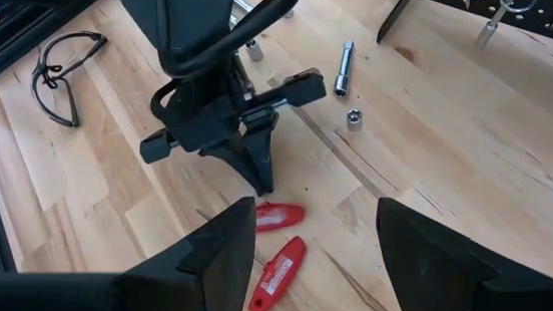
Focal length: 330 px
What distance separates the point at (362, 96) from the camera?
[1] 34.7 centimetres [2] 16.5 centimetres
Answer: 1
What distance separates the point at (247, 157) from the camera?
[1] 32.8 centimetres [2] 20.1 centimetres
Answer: 1
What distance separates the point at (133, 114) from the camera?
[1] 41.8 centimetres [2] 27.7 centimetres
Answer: 1
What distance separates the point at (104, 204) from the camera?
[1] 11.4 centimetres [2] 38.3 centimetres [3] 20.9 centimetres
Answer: 2
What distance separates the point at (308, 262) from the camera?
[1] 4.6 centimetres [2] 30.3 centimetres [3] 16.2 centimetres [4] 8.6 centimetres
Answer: 2
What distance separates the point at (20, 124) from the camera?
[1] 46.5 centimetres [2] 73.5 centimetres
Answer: 1
